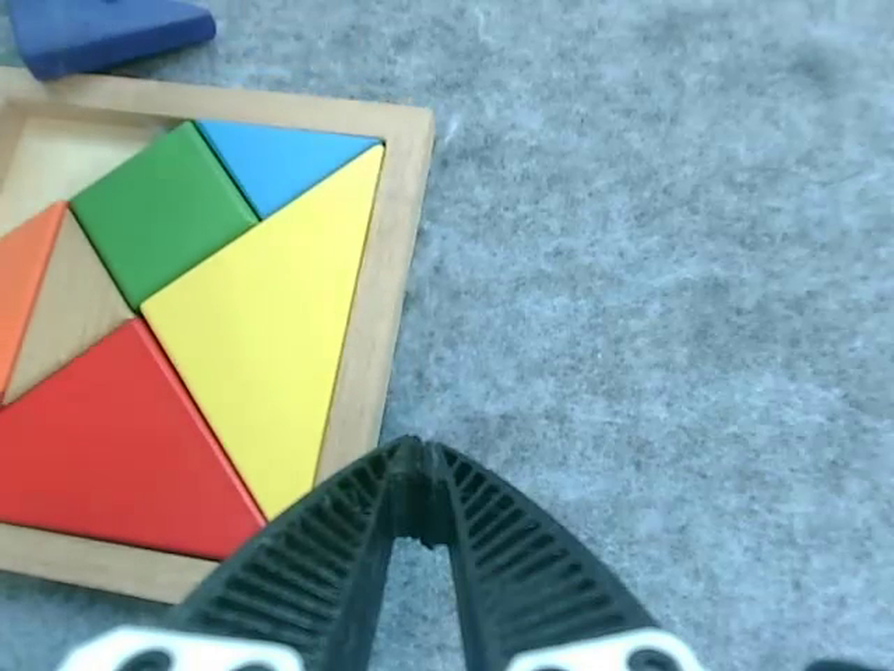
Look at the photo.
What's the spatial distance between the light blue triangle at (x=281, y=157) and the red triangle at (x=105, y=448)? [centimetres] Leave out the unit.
7.6
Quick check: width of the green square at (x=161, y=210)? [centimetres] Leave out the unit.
3.5
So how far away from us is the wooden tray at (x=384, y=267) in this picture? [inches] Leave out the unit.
5.6
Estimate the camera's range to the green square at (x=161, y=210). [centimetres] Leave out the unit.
14.8
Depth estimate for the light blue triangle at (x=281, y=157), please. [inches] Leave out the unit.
5.9
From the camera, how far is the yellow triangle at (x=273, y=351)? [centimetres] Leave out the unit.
13.9
